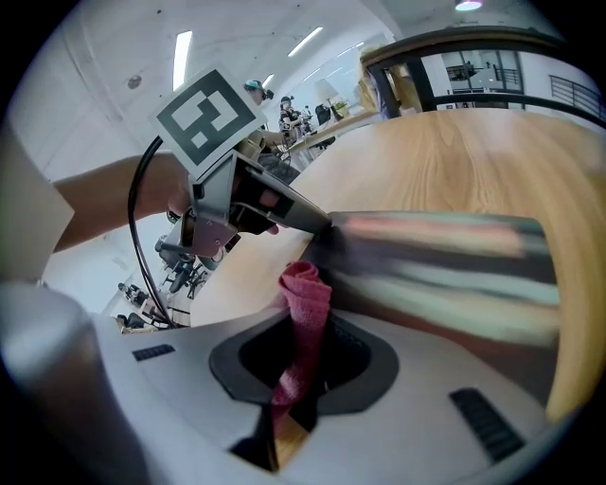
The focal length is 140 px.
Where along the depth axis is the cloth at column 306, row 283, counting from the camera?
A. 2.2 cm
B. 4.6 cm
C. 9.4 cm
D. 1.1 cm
C.

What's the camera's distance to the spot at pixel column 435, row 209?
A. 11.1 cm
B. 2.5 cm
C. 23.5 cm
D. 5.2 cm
A.

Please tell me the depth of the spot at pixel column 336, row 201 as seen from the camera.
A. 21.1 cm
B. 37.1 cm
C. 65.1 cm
A.

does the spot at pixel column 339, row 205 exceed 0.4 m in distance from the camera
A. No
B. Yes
A.

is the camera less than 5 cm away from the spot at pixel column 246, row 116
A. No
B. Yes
A.

